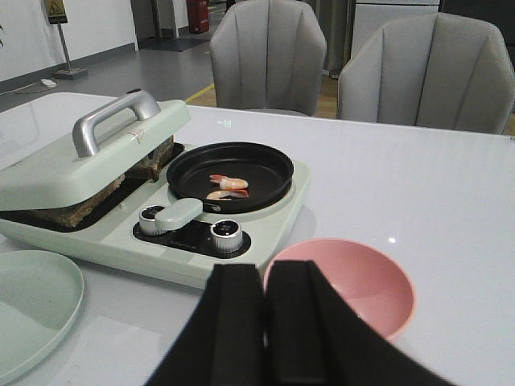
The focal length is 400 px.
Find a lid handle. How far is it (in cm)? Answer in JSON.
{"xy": [140, 102], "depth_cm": 50.7}
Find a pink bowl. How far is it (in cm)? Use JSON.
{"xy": [372, 285], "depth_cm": 40.0}
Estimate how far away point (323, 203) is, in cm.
58.3
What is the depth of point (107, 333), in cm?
38.8
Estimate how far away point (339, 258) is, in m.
0.42
